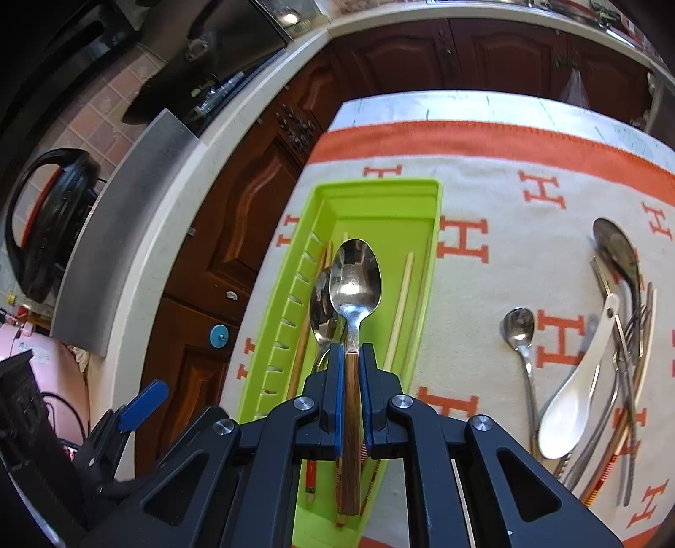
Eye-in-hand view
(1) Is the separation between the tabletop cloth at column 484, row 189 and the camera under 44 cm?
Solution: Yes
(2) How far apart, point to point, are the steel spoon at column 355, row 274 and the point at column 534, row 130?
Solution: 30.5 cm
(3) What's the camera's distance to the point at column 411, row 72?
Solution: 57.3 cm
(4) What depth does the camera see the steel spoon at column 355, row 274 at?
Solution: 14.4 cm
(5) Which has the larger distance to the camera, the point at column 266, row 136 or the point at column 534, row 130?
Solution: The point at column 266, row 136
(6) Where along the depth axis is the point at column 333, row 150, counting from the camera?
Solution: 31.5 cm
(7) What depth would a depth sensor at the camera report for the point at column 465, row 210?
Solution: 21.4 cm
